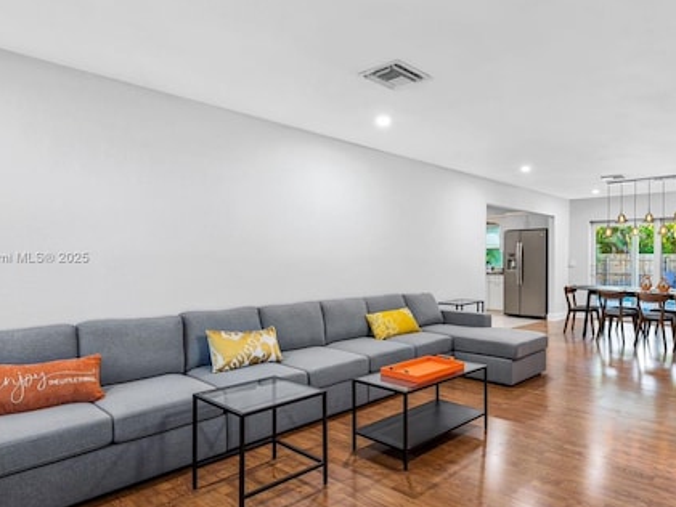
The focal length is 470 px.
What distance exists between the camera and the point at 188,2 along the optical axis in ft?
8.35

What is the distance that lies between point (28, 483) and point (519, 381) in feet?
13.1

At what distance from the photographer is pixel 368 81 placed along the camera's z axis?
3457 mm

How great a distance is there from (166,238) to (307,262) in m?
1.45

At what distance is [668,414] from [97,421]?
164 inches

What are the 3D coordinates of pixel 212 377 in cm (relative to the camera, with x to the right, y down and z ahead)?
(-87, 89, 350)

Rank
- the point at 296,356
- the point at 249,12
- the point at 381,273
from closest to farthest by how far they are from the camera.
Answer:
the point at 249,12, the point at 296,356, the point at 381,273

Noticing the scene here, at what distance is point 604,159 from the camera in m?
5.61

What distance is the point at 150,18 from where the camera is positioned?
2741 millimetres

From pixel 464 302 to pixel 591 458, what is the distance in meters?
3.59

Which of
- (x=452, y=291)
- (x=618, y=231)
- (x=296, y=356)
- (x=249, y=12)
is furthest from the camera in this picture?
(x=618, y=231)

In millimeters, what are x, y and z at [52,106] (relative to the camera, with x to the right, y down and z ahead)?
(-1875, -977, 3421)

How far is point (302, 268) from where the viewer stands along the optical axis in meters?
4.87

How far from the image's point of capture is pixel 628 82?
10.5 ft

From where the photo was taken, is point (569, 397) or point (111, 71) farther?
point (569, 397)

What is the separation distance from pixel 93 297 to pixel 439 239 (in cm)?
427

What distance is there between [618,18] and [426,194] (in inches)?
155

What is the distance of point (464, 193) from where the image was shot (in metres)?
6.87

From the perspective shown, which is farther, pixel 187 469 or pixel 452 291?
pixel 452 291

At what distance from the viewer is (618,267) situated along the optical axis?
927cm

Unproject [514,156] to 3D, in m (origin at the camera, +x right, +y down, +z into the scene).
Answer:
(2.21, -1.21, 5.65)

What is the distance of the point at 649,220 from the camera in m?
6.82
